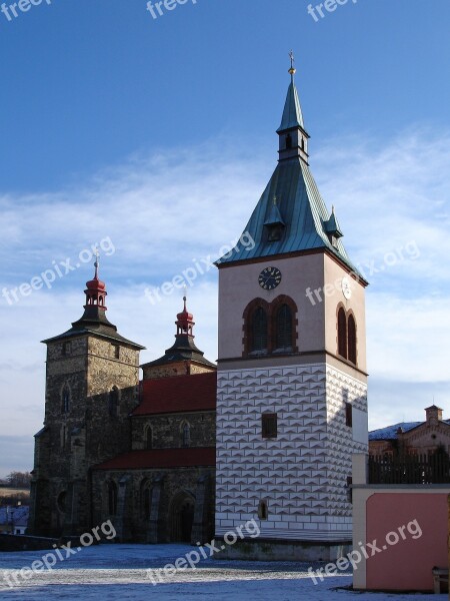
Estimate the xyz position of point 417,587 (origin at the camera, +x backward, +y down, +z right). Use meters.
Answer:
(-18.70, 7.00, 4.71)

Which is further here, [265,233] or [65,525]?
[65,525]

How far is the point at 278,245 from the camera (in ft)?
107

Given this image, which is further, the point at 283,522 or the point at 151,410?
the point at 151,410

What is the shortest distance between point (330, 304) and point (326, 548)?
957cm

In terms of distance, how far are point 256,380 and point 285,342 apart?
6.44 feet

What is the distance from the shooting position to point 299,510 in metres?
29.3

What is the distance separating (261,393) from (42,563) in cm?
1047

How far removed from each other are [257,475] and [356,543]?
11.1 meters

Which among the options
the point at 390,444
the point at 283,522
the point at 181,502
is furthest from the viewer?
the point at 390,444

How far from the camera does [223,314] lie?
3297 centimetres

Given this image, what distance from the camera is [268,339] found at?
31562 mm

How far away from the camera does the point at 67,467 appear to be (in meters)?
44.6

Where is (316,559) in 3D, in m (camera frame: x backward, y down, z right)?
(-28.59, 9.66, 3.42)

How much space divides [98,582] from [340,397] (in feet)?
45.7

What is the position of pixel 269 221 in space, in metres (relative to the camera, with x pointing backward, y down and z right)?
(-33.00, -3.39, 1.92)

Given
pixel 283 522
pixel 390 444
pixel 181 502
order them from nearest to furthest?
pixel 283 522 → pixel 181 502 → pixel 390 444

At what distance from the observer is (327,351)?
30391 millimetres

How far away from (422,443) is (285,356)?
2766cm

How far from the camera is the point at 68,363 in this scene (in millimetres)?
46344

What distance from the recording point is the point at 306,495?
29.3m

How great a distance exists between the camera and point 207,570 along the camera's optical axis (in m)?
25.0

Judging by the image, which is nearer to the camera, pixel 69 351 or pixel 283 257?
pixel 283 257
